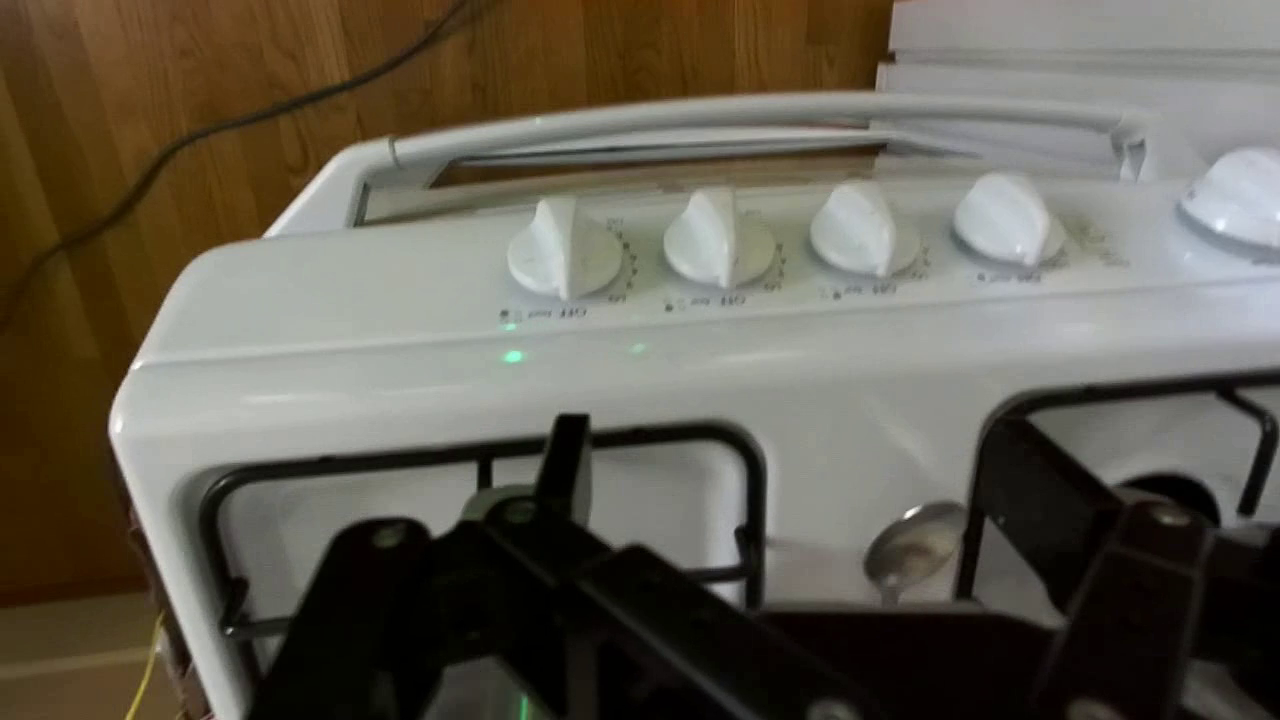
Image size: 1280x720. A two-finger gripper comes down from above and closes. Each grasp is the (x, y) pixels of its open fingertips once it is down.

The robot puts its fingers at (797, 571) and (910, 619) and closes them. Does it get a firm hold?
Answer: No

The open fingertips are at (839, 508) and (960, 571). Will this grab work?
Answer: Yes

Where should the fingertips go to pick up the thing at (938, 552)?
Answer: [[852, 503], [963, 559]]

